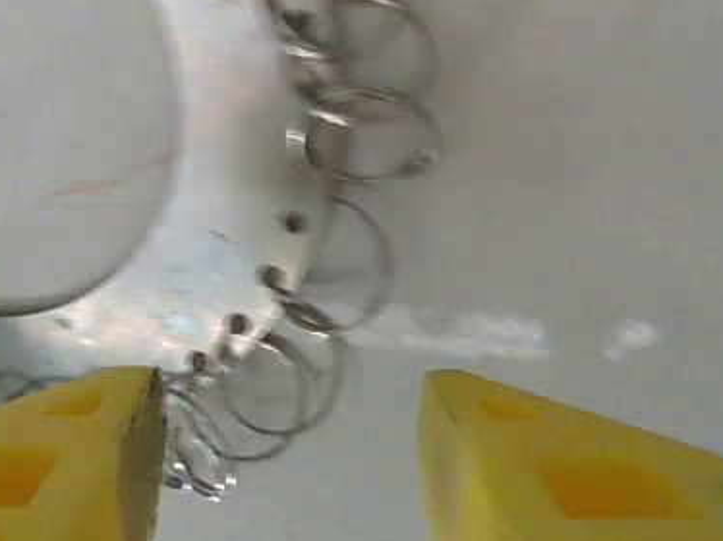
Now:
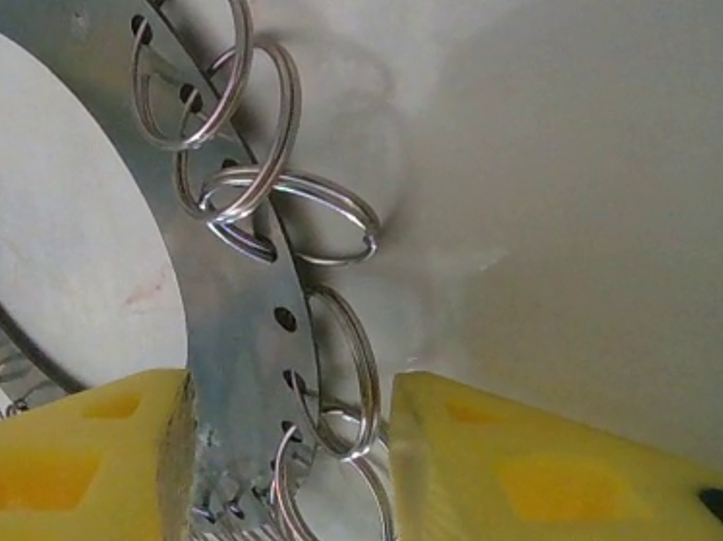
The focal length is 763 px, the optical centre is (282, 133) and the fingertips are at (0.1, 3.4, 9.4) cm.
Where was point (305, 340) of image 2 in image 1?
[311, 242]
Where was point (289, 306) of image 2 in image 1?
[306, 212]
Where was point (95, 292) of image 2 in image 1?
[6, 179]
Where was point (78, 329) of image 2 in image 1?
out of view
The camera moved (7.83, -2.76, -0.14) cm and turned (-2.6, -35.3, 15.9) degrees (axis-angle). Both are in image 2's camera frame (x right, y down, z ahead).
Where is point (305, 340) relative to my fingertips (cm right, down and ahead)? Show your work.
In image 1: (311, 242)
Lens distortion: small
With the camera's turn undone = (311, 242) rotated by (2.6, 35.3, -15.9) degrees = (894, 137)
Shift in x = 894 − 305 = 589 px
Pixels from centre = 894 − 282 = 612 px
Depth = (focal length × move right − pixels from centre × move ahead) ÷ shift = (763 × 7.83 − 612 × (-0.14)) ÷ 589 = (5974.29 − (-85.68)) ÷ 589 = 6059.97 ÷ 589 = 10.3 cm
Right of the camera = (x − centre x) × depth ÷ focal length = (305 − 282) × 10.3 ÷ 763 = 0.3 cm
Down from the camera = (y − centre y) × depth ÷ focal length = (340 − 133) × 10.3 ÷ 763 = 2.8 cm
Offset = (right, down, depth) − fingertips = (0.3, 2.8, 10.3) − (0.1, 3.4, 9.4) = (0.2, -0.6, 0.9) cm
Between the fingers? maybe
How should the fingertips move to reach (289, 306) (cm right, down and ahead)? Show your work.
In image 1: (306, 212)
Lens distortion: small
With the camera's turn undone = (306, 212) rotated by (2.6, 35.3, -15.9) degrees = (874, 102)
Shift in x = 874 − 289 = 585 px
Pixels from centre = 874 − 282 = 592 px
Depth = (focal length × move right − pixels from centre × move ahead) ÷ shift = (763 × 7.83 − 592 × (-0.14)) ÷ 585 = (5974.29 − (-82.88)) ÷ 585 = 6057.17 ÷ 585 = 10.4 cm
Right of the camera = (x − centre x) × depth ÷ focal length = (289 − 282) × 10.4 ÷ 763 = 0.1 cm
Down from the camera = (y − centre y) × depth ÷ focal length = (306 − 133) × 10.4 ÷ 763 = 2.4 cm
Offset = (right, down, depth) − fingertips = (0.1, 2.4, 10.4) − (0.1, 3.4, 9.4) = (0.0, -1.0, 1.0) cm
Between the fingers? maybe
